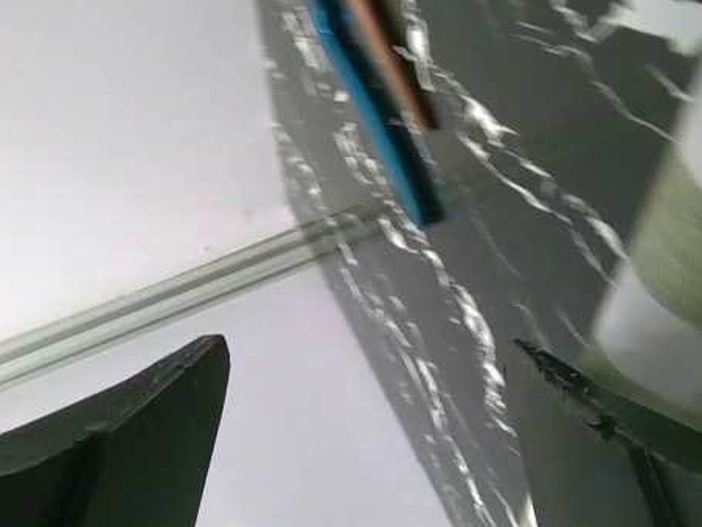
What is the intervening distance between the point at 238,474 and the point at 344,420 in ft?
0.325

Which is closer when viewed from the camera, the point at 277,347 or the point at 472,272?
the point at 472,272

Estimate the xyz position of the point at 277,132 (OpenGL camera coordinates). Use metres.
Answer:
(-0.059, 0.104, -0.489)

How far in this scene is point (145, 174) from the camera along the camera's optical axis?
0.464m

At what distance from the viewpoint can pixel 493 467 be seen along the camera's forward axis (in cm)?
28.8

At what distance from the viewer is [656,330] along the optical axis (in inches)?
4.25

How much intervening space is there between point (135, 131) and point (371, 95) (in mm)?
243

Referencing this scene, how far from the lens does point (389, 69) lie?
0.214 meters

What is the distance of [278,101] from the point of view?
438 mm

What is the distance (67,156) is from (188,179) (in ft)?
0.314

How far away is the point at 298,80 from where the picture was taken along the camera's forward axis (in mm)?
359

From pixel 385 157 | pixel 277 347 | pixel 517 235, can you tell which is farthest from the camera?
pixel 277 347

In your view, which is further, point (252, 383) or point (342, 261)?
point (252, 383)

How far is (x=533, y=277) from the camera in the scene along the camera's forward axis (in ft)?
0.594

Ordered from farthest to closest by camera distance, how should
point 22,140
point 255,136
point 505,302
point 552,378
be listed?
1. point 255,136
2. point 22,140
3. point 505,302
4. point 552,378

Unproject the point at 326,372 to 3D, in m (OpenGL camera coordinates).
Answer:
(-0.022, -0.099, -0.550)

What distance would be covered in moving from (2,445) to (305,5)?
0.259 meters

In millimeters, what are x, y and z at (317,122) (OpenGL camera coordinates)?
(-19, 82, -353)

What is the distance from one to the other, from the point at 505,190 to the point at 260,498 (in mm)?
404

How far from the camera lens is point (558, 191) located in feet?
0.500

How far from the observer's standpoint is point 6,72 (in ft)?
1.164

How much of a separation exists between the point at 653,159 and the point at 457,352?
16.8 cm
